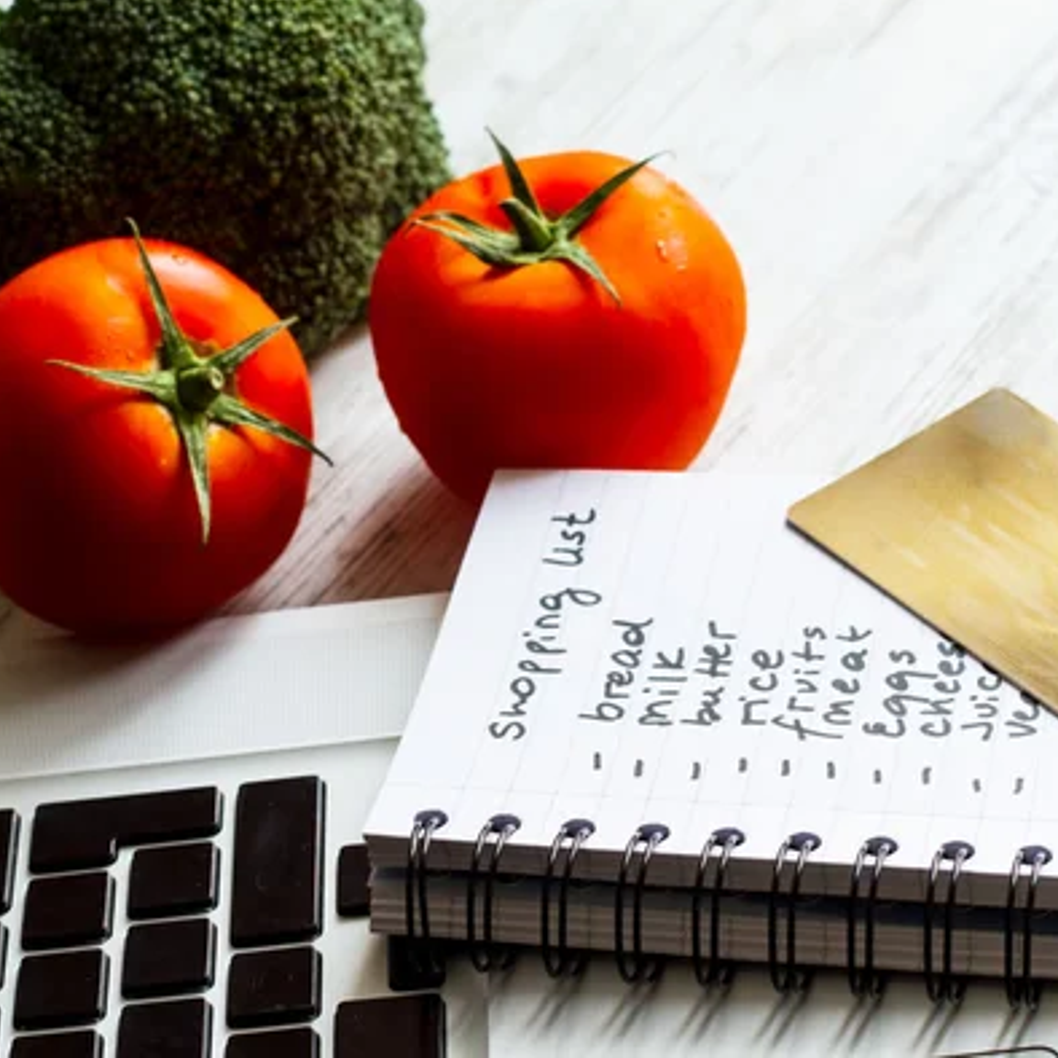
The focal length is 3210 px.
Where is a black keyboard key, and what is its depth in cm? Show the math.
Pixel: (119, 825)
Endpoints: (30, 844), (221, 804)
Size in pixels = √((221 − 30)² + (844 − 804)²) = 195 px
Real size ≈ 3.9 cm
Depth = focal length × real size ÷ size in pixels = 3210 × 3.9 ÷ 195 = 64.2 cm
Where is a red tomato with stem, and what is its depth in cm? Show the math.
Pixel: (127, 436)
Endpoints: (119, 632), (135, 234)
Size in pixels = √((135 − 119)² + (632 − 234)²) = 398 px
Real size ≈ 8.2 cm
Depth = focal length × real size ÷ size in pixels = 3210 × 8.2 ÷ 398 = 66.1 cm
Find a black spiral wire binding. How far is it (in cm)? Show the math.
Pixel: (943, 978)
Endpoints: (938, 1002), (949, 841)
Size in pixels = √((949 − 938)² + (1002 − 841)²) = 161 px
Real size ≈ 3.0 cm
Depth = focal length × real size ÷ size in pixels = 3210 × 3.0 ÷ 161 = 59.8 cm
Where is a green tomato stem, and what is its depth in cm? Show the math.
Pixel: (194, 388)
Endpoints: (130, 221), (326, 463)
Size in pixels = √((326 − 130)² + (463 − 221)²) = 311 px
Real size ≈ 6.3 cm
Depth = focal length × real size ÷ size in pixels = 3210 × 6.3 ÷ 311 = 65.0 cm
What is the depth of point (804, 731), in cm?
61.7
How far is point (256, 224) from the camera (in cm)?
73.5
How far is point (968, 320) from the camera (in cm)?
74.6
